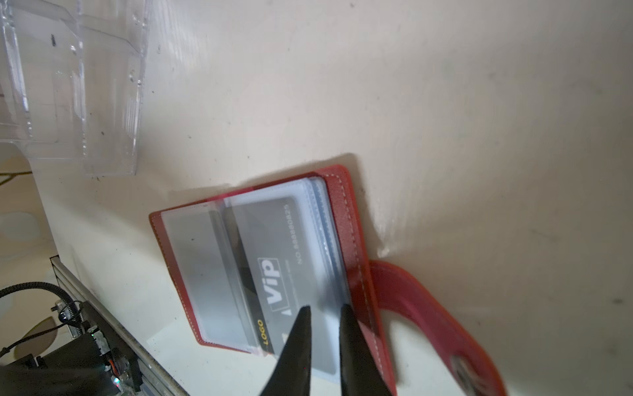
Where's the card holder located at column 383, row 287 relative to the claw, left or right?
Relative to the end effector, the card holder located at column 383, row 287 falls on the right.
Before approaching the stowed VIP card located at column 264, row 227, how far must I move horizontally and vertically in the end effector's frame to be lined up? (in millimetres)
The alignment correction needed for the stowed VIP card located at column 264, row 227 in the gripper frame is 28 mm left and 26 mm up.
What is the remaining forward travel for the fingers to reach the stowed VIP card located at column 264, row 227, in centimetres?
The along-axis distance from the fingertips to the stowed VIP card located at column 264, row 227 works out to 2.8 cm.
